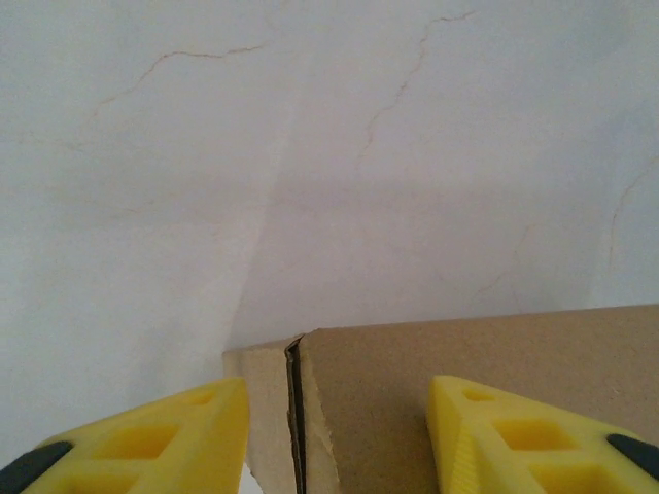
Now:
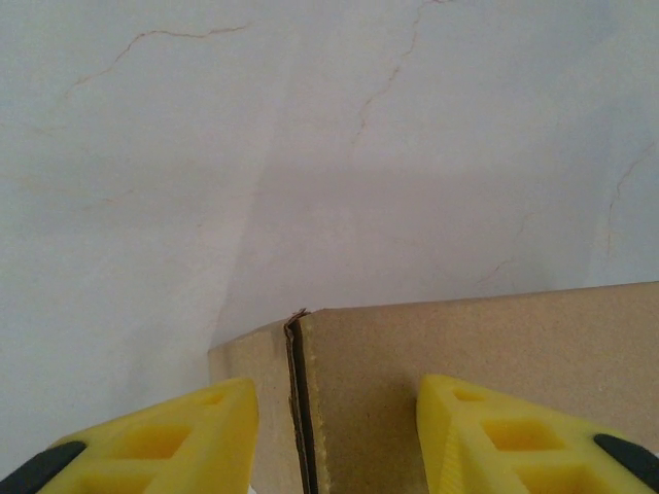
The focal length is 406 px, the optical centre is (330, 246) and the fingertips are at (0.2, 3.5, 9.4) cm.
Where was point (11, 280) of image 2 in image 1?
[40, 282]
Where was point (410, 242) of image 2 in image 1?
[413, 251]
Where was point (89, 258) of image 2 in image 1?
[111, 263]
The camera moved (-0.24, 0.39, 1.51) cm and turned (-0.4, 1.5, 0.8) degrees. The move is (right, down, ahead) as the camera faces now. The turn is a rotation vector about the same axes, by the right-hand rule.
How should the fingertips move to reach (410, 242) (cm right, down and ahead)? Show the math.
Match in image 1: (413, 251)
Lens distortion: small
With the camera's turn undone = (413, 251) rotated by (0.4, -1.5, -0.8) degrees = (402, 247)
Disparity in x = 402 − 410 = -8 px, too small to triangulate
Estimated depth ≈ 29.6 cm
Right of the camera = (x − centre x) × depth ÷ focal length = (410 − 330) × 29.6 ÷ 406 = 5.8 cm
Down from the camera = (y − centre y) × depth ÷ focal length = (242 − 246) × 29.6 ÷ 406 = -0.3 cm
Offset = (right, down, depth) − fingertips = (5.8, -0.3, 29.6) − (0.2, 3.5, 9.4) = (5.6, -3.8, 20.2) cm
Between the fingers? no
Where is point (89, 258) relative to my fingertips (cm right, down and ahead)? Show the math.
Match in image 1: (111, 263)
Lens distortion: small, but the point shifts too little to triangulate reliably
Estimated depth ≈ 21.7 cm
Right of the camera = (x − centre x) × depth ÷ focal length = (89 − 330) × 21.7 ÷ 406 = -12.9 cm
Down from the camera = (y − centre y) × depth ÷ focal length = (258 − 246) × 21.7 ÷ 406 = 0.6 cm
Offset = (right, down, depth) − fingertips = (-12.9, 0.6, 21.7) − (0.2, 3.5, 9.4) = (-13.1, -2.9, 12.3) cm
Between the fingers? no
